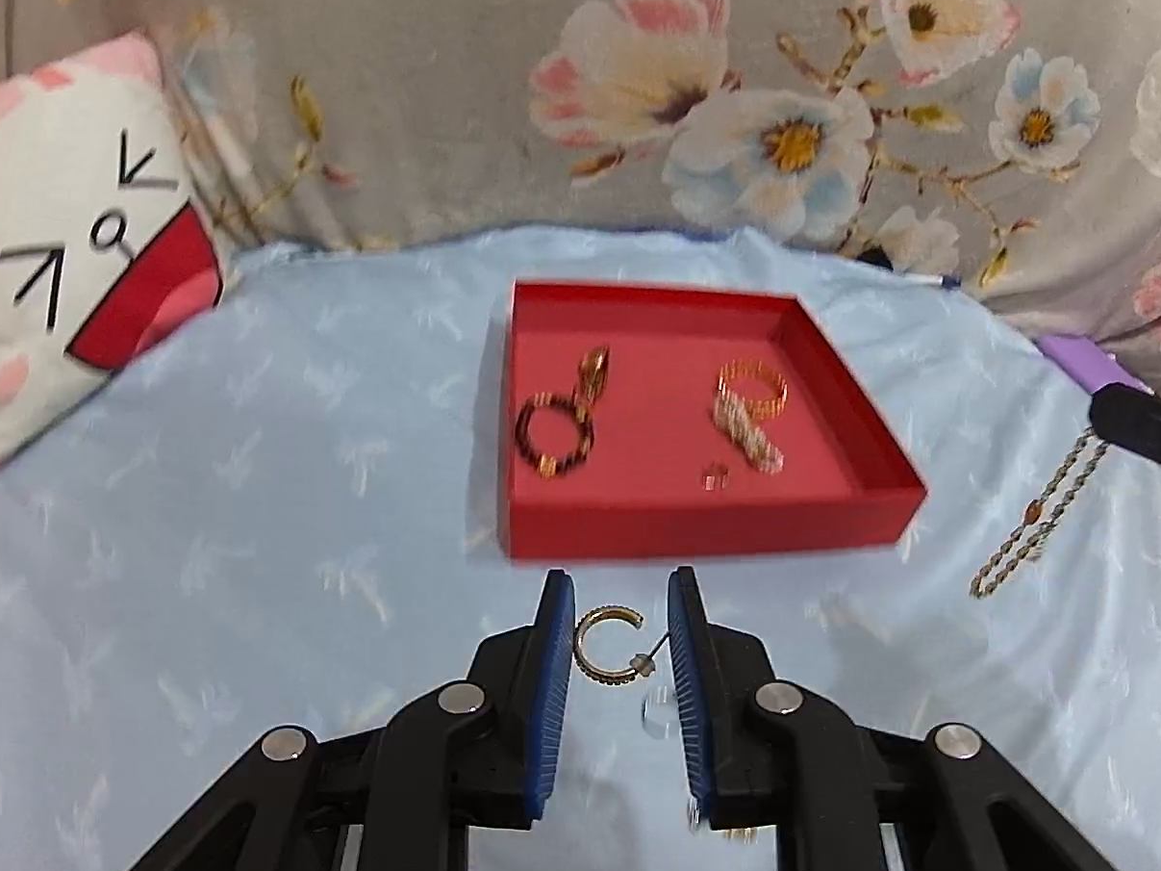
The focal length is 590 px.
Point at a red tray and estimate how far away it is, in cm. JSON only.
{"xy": [571, 507], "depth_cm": 28.1}
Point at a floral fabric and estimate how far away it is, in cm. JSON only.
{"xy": [1052, 56], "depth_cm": 41.6}
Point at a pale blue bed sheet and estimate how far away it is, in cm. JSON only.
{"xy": [257, 534], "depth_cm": 28.8}
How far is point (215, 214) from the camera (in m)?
0.507
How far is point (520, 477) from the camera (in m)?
0.356
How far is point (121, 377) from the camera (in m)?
0.369
